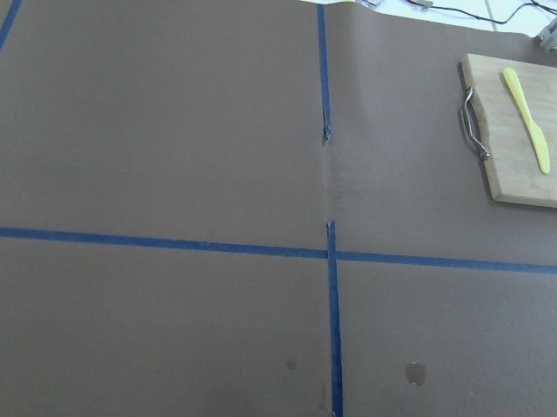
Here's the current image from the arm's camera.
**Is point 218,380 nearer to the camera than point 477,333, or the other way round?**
point 218,380

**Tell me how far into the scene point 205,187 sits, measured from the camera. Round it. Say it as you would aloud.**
forty-five centimetres

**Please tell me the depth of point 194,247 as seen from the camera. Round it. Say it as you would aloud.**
forty-two centimetres

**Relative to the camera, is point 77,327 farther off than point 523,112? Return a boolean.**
false

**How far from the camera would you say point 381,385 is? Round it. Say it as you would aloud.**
thirty-nine centimetres

